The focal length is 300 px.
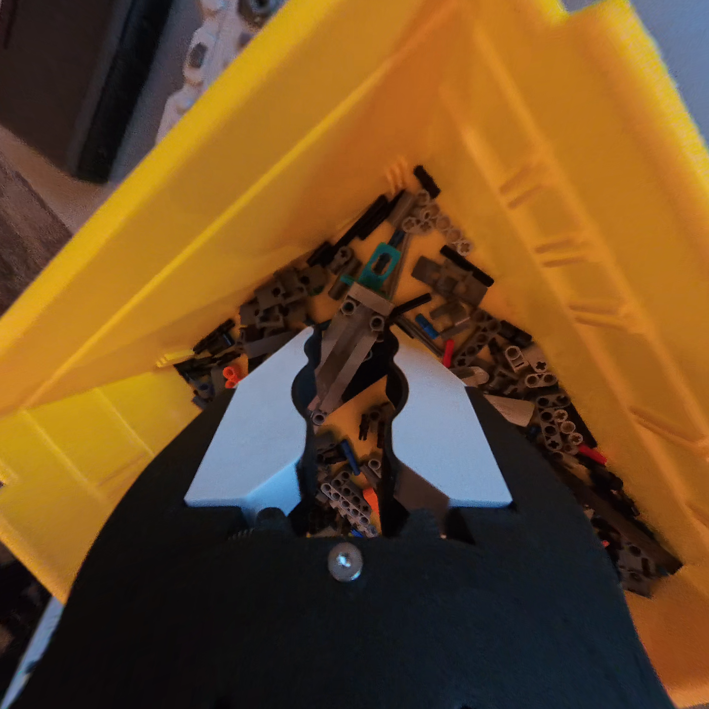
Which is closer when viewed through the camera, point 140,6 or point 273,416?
point 273,416

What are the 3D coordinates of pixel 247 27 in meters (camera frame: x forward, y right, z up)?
(0.113, -0.041, 0.124)

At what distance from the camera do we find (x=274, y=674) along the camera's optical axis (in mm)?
39

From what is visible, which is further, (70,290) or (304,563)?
(70,290)

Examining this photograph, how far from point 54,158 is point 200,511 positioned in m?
0.200

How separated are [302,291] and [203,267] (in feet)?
0.181

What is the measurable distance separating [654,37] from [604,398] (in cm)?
15.1

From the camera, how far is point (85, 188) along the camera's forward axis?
0.570ft

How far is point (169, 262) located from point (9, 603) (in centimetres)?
130.2

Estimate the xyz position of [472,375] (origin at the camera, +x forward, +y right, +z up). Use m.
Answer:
(0.156, 0.062, -0.011)

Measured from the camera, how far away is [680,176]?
53mm

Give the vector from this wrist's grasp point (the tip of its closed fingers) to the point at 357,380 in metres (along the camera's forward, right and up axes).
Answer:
(0.018, 0.002, -0.029)

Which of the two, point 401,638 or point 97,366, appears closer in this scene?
point 401,638

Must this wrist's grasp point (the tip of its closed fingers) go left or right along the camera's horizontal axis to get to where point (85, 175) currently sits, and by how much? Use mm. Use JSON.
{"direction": "left", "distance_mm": 141}

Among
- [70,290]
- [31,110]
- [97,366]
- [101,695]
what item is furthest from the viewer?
[31,110]

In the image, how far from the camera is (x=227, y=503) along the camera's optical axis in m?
0.063

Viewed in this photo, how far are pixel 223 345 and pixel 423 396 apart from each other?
132 mm

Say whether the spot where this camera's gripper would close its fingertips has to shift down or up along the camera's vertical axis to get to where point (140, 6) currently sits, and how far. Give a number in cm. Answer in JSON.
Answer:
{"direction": "up", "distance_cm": 14.2}

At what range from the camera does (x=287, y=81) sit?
64mm

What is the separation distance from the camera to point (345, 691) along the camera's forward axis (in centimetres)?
3.8

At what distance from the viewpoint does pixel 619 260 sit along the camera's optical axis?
0.076 meters

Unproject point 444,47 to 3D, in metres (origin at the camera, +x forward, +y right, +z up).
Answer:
(0.081, 0.024, 0.083)

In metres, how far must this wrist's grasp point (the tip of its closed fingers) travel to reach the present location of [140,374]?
0.123

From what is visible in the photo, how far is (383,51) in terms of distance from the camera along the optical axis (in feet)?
0.234

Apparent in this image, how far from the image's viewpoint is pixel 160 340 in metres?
0.144

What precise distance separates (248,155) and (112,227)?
37 mm

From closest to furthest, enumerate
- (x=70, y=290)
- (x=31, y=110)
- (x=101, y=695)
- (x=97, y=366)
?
(x=101, y=695) → (x=70, y=290) → (x=97, y=366) → (x=31, y=110)
